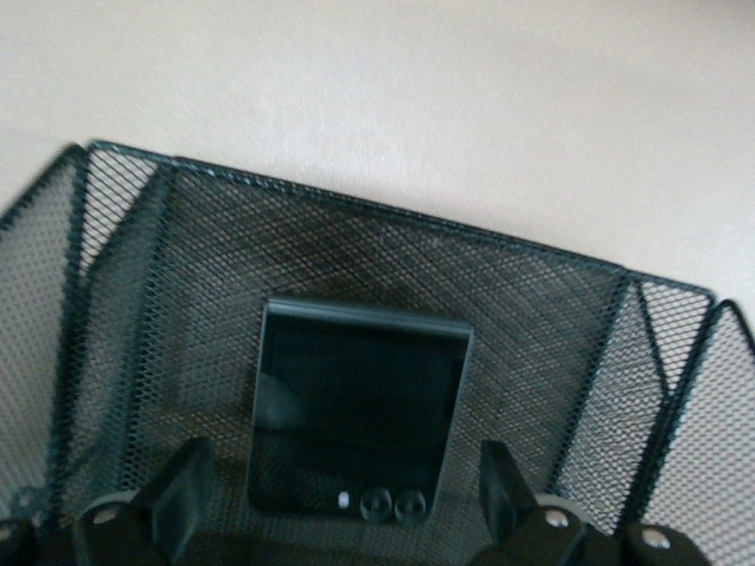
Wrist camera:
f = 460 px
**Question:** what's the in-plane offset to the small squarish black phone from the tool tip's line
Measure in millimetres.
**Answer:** right 3 / up 14

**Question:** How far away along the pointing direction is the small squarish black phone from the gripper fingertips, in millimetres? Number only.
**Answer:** 12

